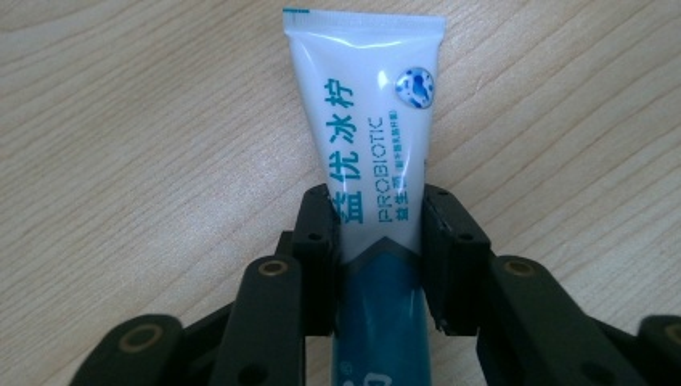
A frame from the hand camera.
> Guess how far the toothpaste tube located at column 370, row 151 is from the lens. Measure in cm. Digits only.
8.1
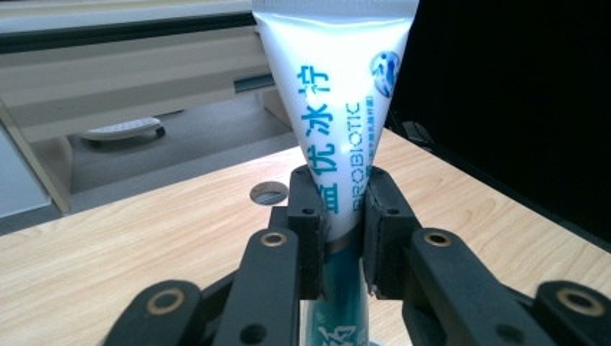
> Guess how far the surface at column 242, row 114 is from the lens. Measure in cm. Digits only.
208.7
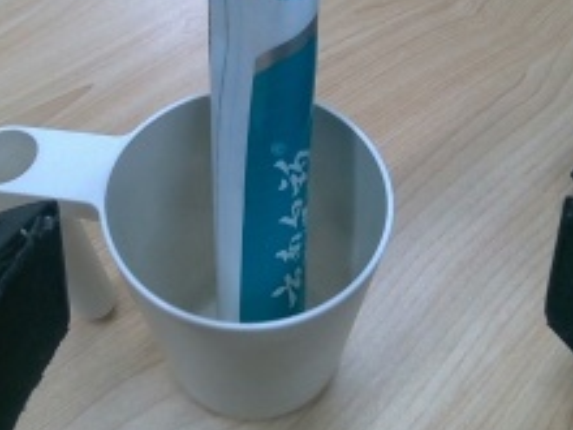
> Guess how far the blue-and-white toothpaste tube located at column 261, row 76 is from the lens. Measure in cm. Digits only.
12.8
